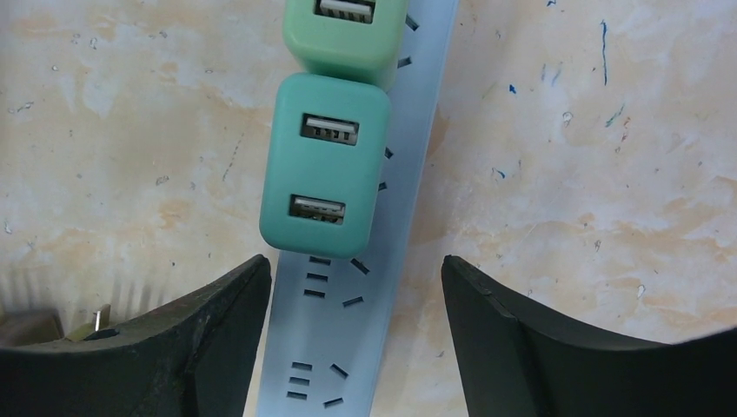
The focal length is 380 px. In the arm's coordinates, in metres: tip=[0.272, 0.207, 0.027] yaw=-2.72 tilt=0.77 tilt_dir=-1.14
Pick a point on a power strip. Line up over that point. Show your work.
Power strip: at (334, 294)
Where the gripper would land: (358, 262)
Offset right in the picture ~ -0.009 m
Offset up in the picture ~ -0.009 m
Picture right, in the arm's axes = (cos(yaw), sin(yaw)) = (cos(-2.72), sin(-2.72)) = (-0.912, -0.409)
Picture up, in the arm's axes = (-sin(yaw), cos(yaw)) = (0.409, -0.912)
Move = offset right * picture right + offset up * picture up = -0.009 * (-0.912, -0.409) + (-0.009) * (0.409, -0.912) = (0.005, 0.012) m
Target = tip + move = (0.272, 0.207) + (0.005, 0.012) = (0.277, 0.219) m
Distance to move = sqrt(0.005**2 + 0.012**2) = 0.013 m
Lined up before the move (within 0.02 m)? 0.013 < 0.02, so yes
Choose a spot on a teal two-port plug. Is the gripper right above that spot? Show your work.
Teal two-port plug: at (331, 110)
Where the gripper would land: (358, 262)
Offset right in the picture ~ -0.005 m
Offset up in the picture ~ 0.048 m
Picture right, in the arm's axes = (cos(yaw), sin(yaw)) = (cos(-2.72), sin(-2.72)) = (-0.912, -0.409)
Picture up, in the arm's axes = (-sin(yaw), cos(yaw)) = (0.409, -0.912)
Move = offset right * picture right + offset up * picture up = -0.005 * (-0.912, -0.409) + 0.048 * (0.409, -0.912) = (0.024, -0.042) m
Target = tip + move = (0.272, 0.207) + (0.024, -0.042) = (0.296, 0.165) m
Distance to move = sqrt(0.024**2 + (-0.042)**2) = 0.048 m
Lined up (within 0.02 m)? 0.048 >= 0.02, so no
